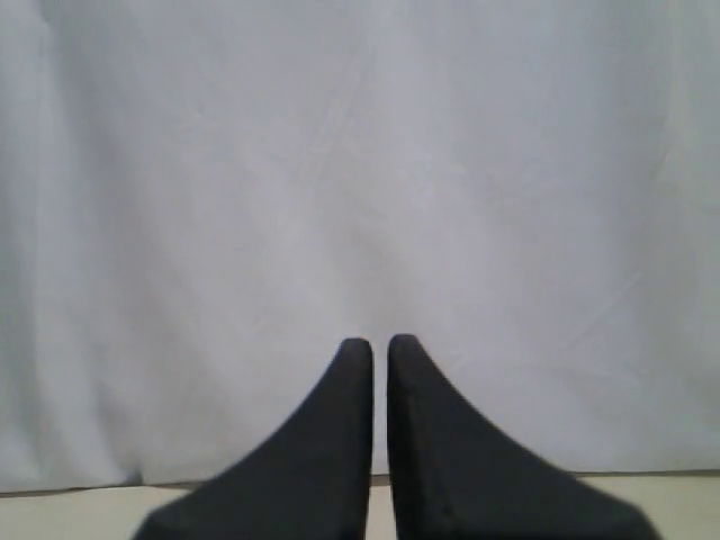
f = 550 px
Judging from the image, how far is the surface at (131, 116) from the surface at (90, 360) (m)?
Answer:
That's roughly 0.338 m.
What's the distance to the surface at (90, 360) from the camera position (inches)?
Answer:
30.2 in from the camera.
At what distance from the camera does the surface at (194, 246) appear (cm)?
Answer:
It's 72.2 cm away.
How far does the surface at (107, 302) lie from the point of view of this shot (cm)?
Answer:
74.6 cm or so.
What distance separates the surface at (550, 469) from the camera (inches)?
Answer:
Maybe 2.6 in.
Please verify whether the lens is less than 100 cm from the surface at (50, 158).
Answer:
Yep
